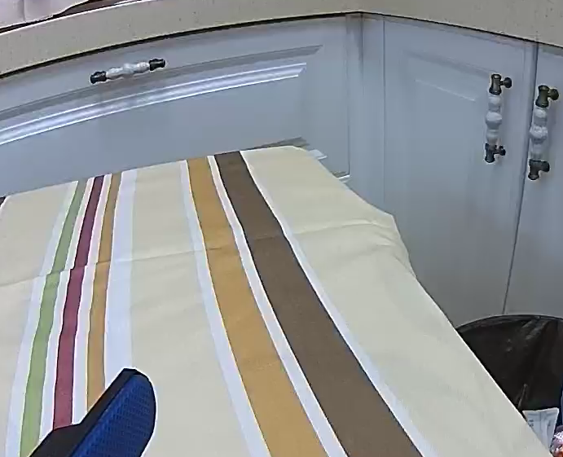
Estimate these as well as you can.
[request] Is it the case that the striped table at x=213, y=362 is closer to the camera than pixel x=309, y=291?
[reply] Yes.
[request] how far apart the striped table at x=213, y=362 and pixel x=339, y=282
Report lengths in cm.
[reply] About 10.1 cm.
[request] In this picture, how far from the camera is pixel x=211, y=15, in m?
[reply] About 0.730 m.
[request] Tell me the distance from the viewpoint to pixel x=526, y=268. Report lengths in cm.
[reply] About 62.9 cm.
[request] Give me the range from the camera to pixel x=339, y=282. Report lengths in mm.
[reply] About 325 mm.
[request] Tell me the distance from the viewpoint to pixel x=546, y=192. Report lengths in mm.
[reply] About 563 mm.
